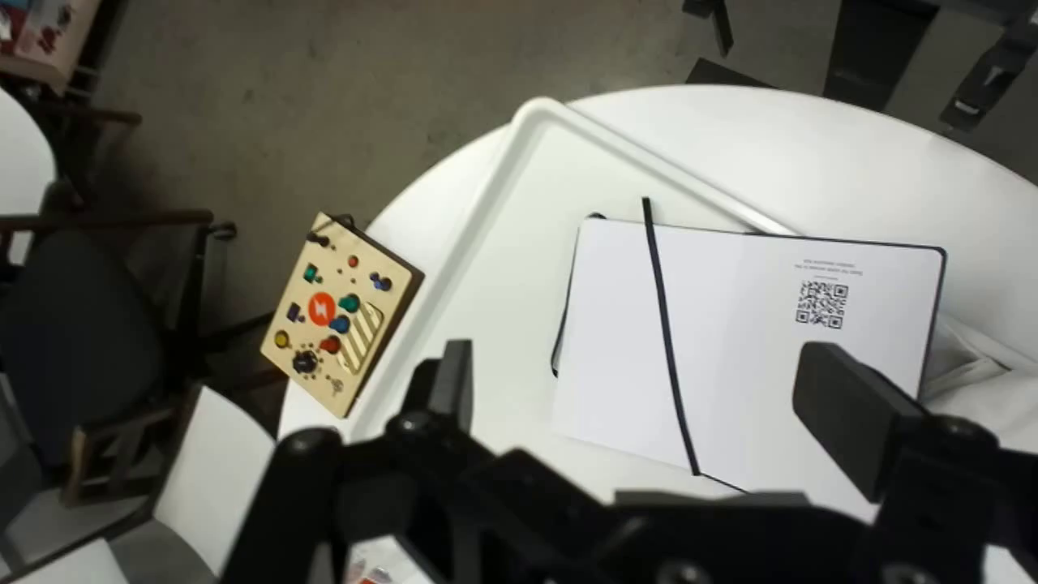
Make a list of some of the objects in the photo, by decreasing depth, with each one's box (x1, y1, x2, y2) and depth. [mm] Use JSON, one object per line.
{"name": "black office chair", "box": [0, 210, 271, 565], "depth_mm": 1357}
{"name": "white chair", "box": [0, 387, 274, 584], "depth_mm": 1137}
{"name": "wooden control box", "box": [261, 213, 423, 418], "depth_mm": 690}
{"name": "white tray", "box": [347, 98, 793, 499], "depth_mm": 637}
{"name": "open white notebook", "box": [553, 219, 945, 517], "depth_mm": 512}
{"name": "white cloth", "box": [920, 316, 1038, 584], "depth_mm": 438}

